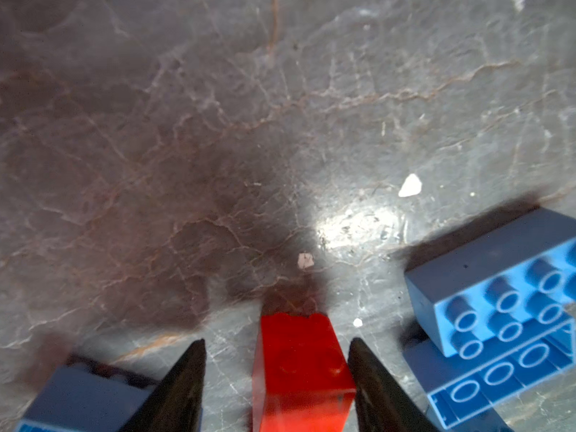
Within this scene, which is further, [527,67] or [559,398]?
[559,398]

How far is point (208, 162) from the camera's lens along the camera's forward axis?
79 mm

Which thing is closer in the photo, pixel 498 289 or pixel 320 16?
pixel 320 16

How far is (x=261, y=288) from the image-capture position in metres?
0.101

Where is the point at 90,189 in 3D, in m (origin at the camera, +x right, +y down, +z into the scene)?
(-0.064, -0.008, 0.076)

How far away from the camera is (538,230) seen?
102 millimetres

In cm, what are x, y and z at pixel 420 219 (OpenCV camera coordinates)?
(5.4, 0.1, 10.2)

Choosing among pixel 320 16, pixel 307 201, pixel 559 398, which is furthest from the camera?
pixel 559 398

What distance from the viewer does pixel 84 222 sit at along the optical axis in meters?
0.079

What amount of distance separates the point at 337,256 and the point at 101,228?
0.088 metres

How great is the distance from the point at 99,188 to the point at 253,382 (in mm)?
100

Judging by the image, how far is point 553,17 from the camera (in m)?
0.081

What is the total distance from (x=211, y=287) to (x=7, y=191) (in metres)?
0.071

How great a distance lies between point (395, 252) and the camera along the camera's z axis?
4.17 inches

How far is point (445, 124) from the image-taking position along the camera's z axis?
88 millimetres

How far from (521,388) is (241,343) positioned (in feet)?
0.426

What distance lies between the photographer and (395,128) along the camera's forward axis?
86 millimetres

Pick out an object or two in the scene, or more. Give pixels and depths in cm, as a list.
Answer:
- small red lego [302,373]: 8.7 cm
